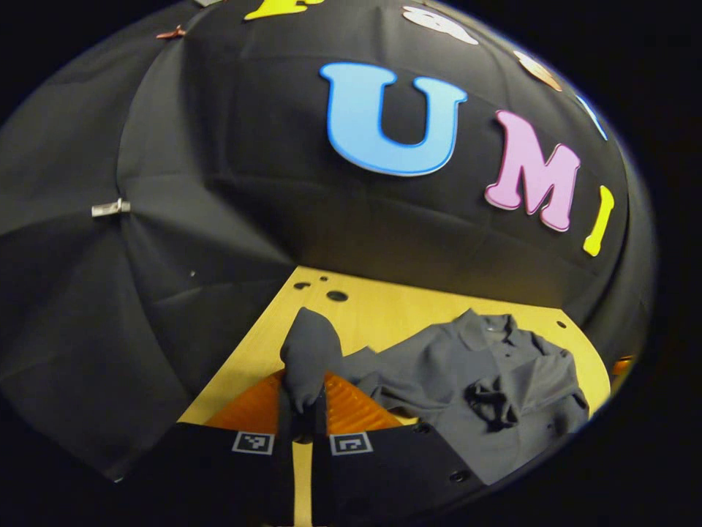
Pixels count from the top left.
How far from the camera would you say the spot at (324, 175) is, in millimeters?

That's 498 millimeters.

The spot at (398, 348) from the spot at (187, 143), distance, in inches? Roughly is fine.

Best guess: 28 inches.

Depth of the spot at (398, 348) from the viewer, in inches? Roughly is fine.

Its depth is about 16 inches.

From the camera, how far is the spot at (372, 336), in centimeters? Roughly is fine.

That's 46 centimeters.

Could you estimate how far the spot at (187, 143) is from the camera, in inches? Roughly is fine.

Approximately 16 inches.

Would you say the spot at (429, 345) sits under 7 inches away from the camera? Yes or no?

no

